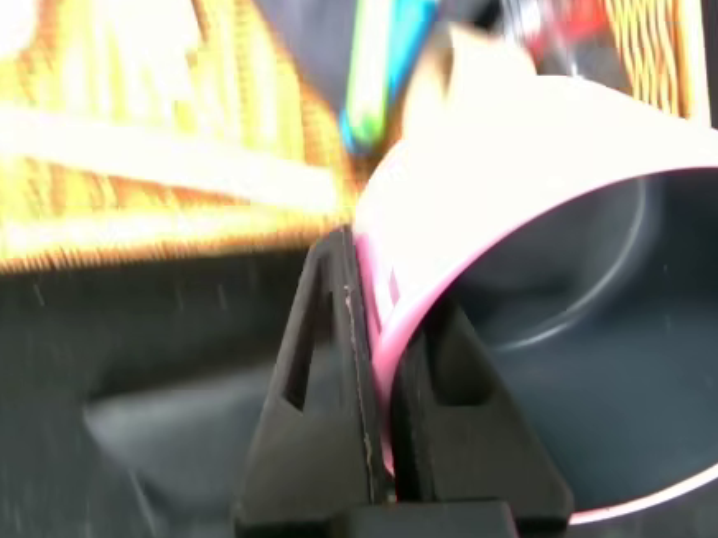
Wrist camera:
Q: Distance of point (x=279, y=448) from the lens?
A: 0.068 m.
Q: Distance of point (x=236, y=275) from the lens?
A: 0.250 m.
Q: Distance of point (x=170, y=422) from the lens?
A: 0.196 m.
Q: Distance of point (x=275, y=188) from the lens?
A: 0.236 m.
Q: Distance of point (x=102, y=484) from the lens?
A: 0.230 m.
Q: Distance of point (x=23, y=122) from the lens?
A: 0.221 m.
